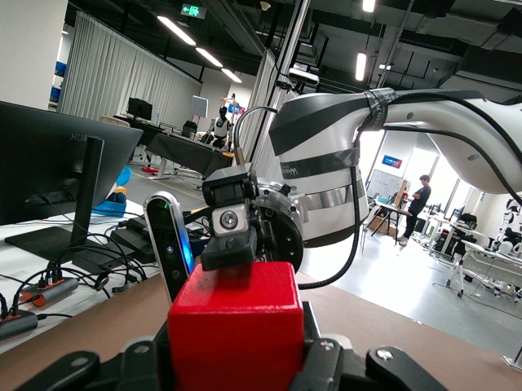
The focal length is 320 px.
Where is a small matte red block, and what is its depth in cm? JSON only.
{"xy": [236, 325], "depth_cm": 11.3}
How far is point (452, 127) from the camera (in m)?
0.383
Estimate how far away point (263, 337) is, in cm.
11.4
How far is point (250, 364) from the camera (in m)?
0.115
